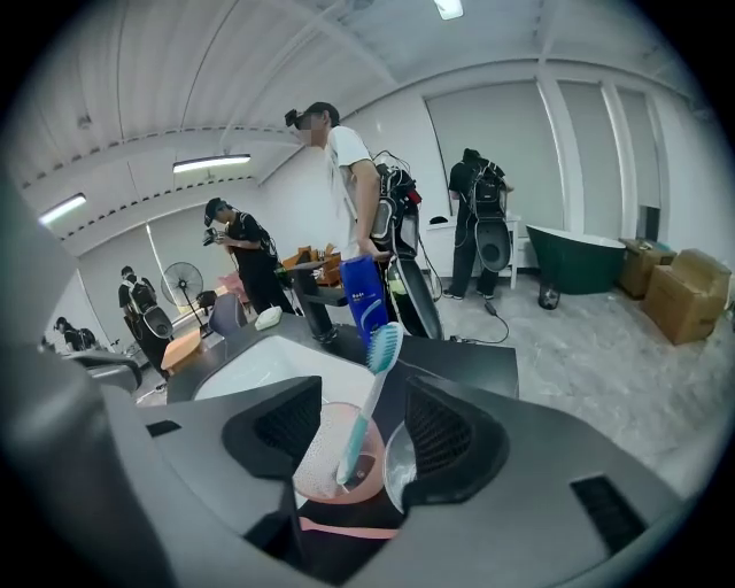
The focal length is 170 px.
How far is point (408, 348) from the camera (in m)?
0.307
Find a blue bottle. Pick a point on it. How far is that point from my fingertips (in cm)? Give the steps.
Where the fingertips would meet: pixel (354, 372), depth ≈ 10.7 cm
Blue bottle: pixel (366, 296), depth ≈ 25.6 cm
Ahead = object depth − fingertip depth = 25.6 − 10.7 = 14.9 cm
Right of the fingertips ≈ 0.9 cm
Down from the fingertips ≈ -4.4 cm
Straight-line distance = √(ahead² + right² + down²) = √(14.9² + 0.9² + (-4.4)²) = 15.6 cm
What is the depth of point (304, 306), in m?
0.376
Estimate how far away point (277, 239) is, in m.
4.065
